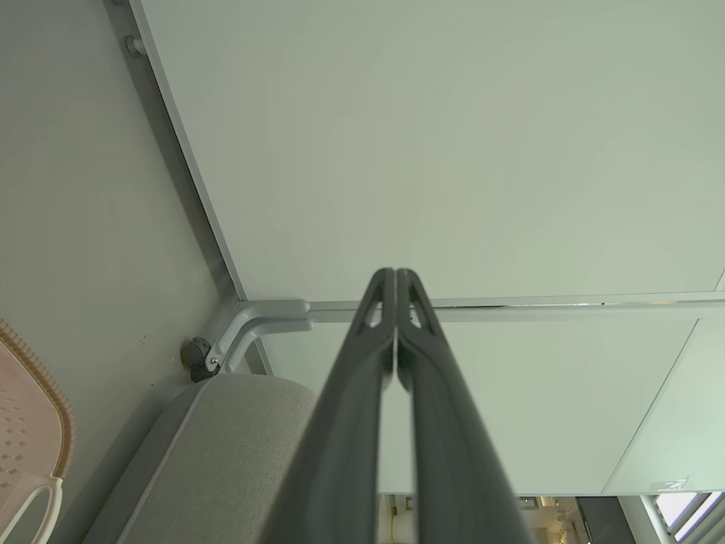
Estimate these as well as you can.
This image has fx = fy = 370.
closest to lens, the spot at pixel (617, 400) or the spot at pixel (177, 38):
The spot at pixel (177, 38)
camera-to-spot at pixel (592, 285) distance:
81.4 centimetres
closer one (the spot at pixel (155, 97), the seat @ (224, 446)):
The seat @ (224, 446)
